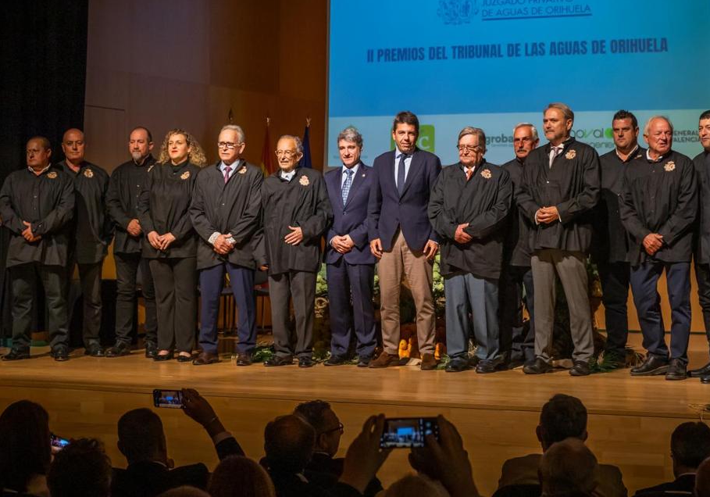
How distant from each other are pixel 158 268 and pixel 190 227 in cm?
35

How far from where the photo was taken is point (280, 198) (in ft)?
20.0

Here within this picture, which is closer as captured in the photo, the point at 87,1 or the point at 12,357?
the point at 12,357

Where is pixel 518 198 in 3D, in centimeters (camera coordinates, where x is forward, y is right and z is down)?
(571, 97, -29)

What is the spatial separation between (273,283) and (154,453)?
3099mm

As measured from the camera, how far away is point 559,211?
5484mm

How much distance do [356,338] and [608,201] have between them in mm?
1831

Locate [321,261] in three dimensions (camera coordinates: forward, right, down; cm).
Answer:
(621, -22, 8)

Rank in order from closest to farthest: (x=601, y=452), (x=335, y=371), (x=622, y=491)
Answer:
(x=622, y=491) → (x=601, y=452) → (x=335, y=371)

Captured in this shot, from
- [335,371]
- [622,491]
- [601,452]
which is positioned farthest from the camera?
[335,371]

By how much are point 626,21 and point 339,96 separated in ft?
8.40

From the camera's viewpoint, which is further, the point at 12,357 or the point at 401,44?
the point at 401,44

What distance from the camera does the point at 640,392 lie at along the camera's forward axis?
4.87m

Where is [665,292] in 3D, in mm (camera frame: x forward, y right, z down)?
(8691, 2793, 396)

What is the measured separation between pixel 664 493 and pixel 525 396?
2002mm

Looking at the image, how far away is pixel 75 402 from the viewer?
5174 millimetres

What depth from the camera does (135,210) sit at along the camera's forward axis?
6563mm

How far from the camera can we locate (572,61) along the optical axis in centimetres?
821

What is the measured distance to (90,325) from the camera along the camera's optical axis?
668 centimetres

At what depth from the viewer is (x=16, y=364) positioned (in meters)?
6.15

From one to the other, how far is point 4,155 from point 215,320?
2.27m

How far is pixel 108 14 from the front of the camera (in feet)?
27.9

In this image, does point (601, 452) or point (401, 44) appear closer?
point (601, 452)
